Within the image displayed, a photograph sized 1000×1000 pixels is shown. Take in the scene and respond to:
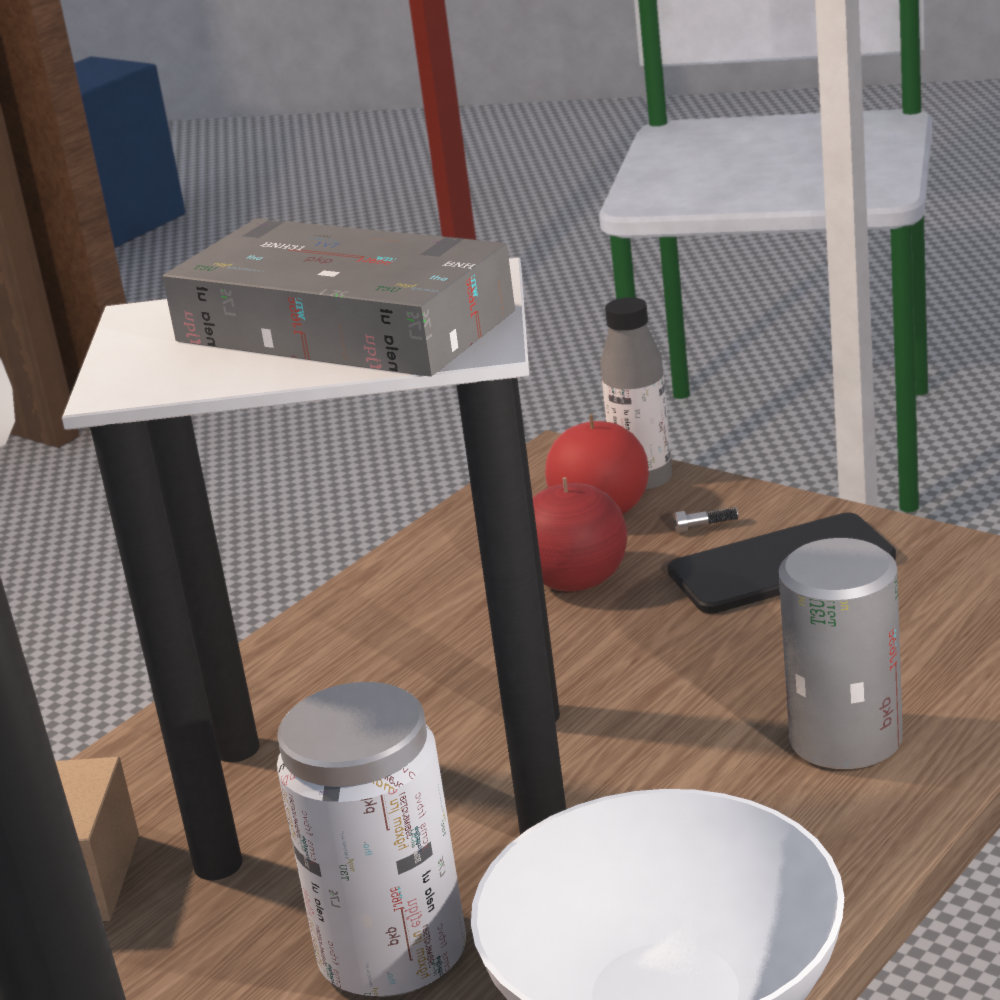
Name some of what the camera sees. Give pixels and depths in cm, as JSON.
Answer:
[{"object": "bottle", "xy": [636, 383], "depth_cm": 149.2}, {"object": "phone", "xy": [758, 562], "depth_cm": 140.3}]

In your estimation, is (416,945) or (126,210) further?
(126,210)

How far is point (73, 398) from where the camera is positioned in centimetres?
105.9

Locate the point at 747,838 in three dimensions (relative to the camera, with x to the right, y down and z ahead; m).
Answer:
(0.129, 0.177, 1.084)

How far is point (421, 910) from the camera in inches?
41.34

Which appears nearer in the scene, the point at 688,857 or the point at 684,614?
the point at 688,857

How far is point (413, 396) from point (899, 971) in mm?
1624

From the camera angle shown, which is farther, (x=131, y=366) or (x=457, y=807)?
(x=457, y=807)

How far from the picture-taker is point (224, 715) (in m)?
1.265

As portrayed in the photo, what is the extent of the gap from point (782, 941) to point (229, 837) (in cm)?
32.2

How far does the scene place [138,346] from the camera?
111.0 cm

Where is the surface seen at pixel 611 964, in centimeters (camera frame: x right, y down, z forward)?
(5.8, 24.0, 107.0)

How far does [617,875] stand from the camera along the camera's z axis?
1.100 metres

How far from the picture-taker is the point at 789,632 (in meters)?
1.173

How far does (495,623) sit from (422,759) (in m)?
0.108

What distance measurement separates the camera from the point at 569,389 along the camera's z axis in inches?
135.66

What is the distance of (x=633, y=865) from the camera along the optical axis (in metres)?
1.101

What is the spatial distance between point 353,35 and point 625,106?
67.4cm
